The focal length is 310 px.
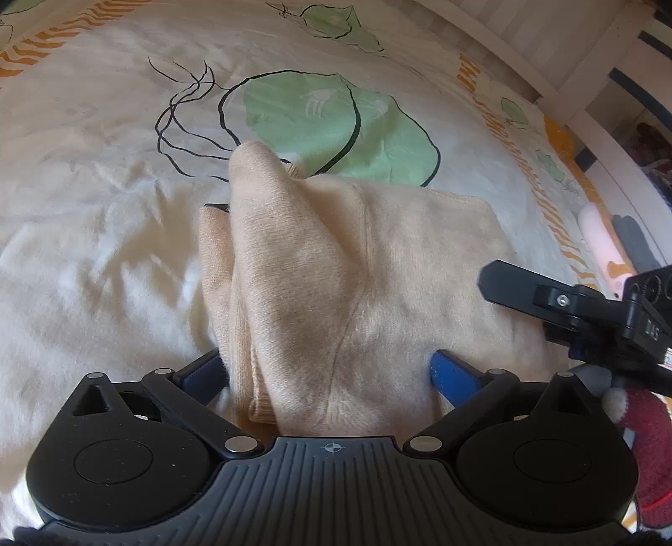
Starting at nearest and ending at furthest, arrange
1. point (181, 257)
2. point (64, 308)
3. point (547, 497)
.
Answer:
point (547, 497)
point (64, 308)
point (181, 257)

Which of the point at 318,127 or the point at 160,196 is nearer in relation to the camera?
the point at 160,196

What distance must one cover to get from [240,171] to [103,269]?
79mm

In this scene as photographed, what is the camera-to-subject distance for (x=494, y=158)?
43.3cm

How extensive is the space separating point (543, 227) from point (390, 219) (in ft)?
1.233

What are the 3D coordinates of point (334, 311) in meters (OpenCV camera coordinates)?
(0.001, 0.012, 0.121)

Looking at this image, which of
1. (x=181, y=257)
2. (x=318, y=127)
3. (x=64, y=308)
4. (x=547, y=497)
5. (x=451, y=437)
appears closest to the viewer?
(x=547, y=497)

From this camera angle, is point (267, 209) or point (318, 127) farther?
point (318, 127)

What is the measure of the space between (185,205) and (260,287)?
0.269 ft

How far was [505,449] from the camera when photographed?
0.177 ft

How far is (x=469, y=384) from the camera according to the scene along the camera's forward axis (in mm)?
98

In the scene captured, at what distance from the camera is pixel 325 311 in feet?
0.391

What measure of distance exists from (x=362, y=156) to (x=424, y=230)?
11.9cm

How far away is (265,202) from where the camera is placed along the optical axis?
0.120 meters

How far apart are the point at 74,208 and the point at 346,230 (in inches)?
5.74

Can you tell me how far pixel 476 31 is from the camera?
0.713 metres

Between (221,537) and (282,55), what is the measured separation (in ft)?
1.534

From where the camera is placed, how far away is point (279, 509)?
43 millimetres

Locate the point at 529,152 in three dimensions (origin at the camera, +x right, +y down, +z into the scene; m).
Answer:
(0.530, -0.344, 0.666)

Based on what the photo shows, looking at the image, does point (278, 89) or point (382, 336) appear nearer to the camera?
point (382, 336)

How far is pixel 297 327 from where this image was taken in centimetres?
11.2

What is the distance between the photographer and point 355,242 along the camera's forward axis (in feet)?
0.463

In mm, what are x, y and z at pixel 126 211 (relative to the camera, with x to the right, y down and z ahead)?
(-106, -36, 133)
